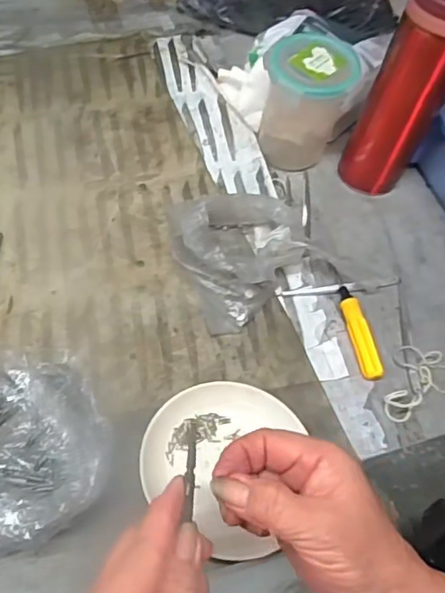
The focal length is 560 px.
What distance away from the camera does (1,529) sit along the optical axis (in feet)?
1.032

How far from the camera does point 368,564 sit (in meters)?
0.266

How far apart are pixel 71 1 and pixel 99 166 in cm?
28.1

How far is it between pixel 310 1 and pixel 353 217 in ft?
0.806

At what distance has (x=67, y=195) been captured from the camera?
524 mm

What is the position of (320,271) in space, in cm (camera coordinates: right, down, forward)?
(8.4, -2.2, 51.7)

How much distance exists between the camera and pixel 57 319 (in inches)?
17.81

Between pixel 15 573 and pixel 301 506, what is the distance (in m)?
0.203

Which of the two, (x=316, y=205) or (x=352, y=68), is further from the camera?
(x=316, y=205)

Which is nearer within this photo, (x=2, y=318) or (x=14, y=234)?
(x=2, y=318)

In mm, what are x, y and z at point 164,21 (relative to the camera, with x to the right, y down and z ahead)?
(-73, -333, 687)

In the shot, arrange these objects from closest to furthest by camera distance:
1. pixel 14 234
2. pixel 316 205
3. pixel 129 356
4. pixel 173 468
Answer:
pixel 173 468
pixel 129 356
pixel 14 234
pixel 316 205

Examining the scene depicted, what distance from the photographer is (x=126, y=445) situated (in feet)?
1.325

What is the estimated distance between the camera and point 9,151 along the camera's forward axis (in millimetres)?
546

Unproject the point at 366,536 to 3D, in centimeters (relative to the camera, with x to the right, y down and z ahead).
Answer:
(6.5, 11.1, 26.9)

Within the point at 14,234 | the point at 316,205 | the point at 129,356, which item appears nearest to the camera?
the point at 129,356

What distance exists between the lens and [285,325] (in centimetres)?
48.0

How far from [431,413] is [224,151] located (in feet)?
1.013

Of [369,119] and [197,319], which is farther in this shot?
[369,119]

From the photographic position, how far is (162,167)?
0.562m

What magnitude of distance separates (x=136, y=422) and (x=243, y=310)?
0.425ft

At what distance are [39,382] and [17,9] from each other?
1.653ft

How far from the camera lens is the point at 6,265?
18.54 inches
